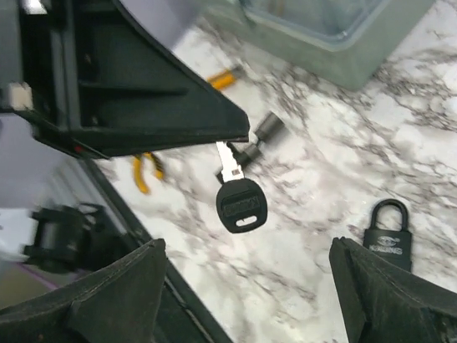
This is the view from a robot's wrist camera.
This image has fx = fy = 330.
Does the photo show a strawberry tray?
no
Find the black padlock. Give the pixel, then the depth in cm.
(x=388, y=237), 35.7 cm
